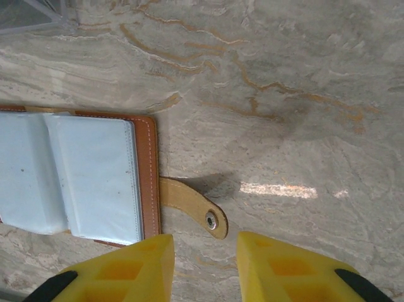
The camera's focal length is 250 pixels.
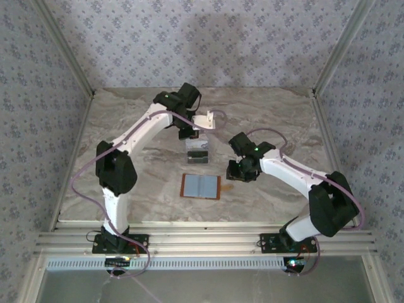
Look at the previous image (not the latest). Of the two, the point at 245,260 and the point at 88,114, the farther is the point at 88,114.
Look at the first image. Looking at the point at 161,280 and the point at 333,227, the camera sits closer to the point at 161,280.
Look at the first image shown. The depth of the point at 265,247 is 7.6 cm.
